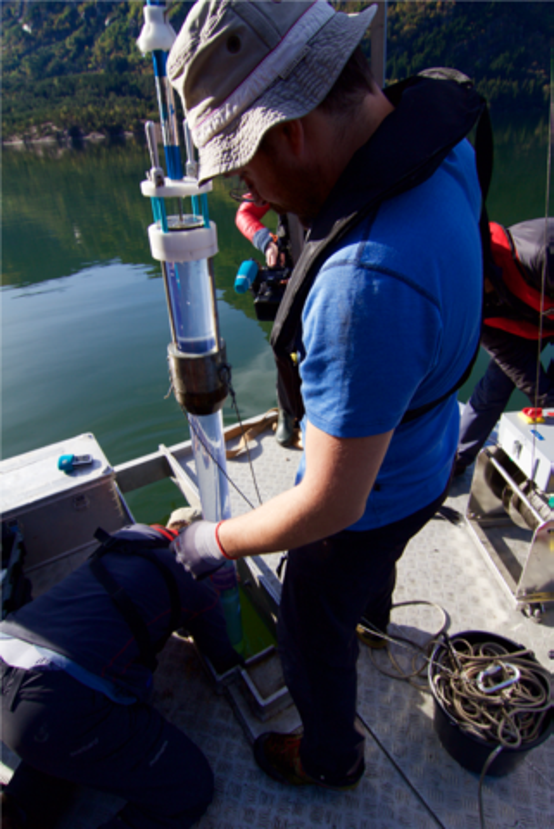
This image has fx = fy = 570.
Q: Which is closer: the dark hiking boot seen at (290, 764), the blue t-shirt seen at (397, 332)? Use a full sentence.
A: Out of the dark hiking boot seen at (290, 764) and the blue t-shirt seen at (397, 332), closest to the camera is the blue t-shirt.
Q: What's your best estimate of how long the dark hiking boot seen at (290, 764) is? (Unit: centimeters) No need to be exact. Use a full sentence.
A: A ruler laid along the dark hiking boot seen at (290, 764) would read about 30cm.
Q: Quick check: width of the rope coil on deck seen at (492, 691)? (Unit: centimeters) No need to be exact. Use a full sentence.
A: The rope coil on deck seen at (492, 691) has a width of 34cm.
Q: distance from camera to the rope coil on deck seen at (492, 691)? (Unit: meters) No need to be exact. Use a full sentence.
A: The depth of the rope coil on deck seen at (492, 691) is 1.55m.
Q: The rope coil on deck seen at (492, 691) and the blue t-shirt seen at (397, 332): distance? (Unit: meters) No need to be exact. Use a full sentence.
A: The straight-line distance between the rope coil on deck seen at (492, 691) and the blue t-shirt seen at (397, 332) is 1.22m.
